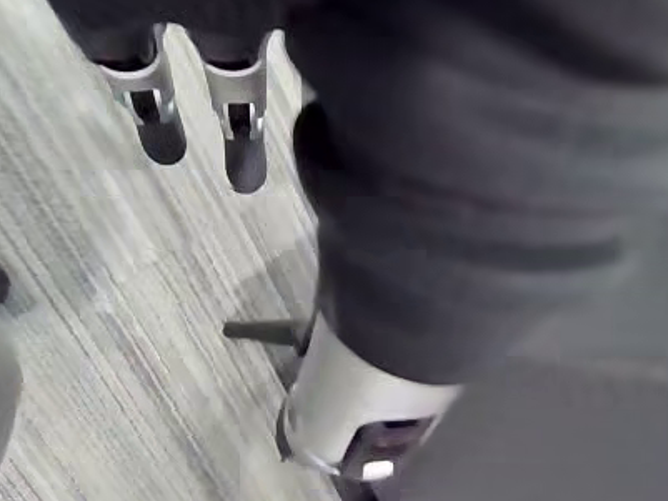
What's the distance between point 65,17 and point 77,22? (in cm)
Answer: 0.3 cm
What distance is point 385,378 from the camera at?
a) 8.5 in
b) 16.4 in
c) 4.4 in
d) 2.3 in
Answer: c)
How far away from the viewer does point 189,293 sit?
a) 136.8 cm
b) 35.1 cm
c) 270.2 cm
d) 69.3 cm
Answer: d)
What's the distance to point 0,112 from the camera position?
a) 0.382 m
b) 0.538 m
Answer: b)
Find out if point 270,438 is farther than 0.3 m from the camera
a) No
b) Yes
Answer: b)
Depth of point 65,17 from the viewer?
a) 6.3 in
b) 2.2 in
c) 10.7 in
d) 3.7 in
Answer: d)
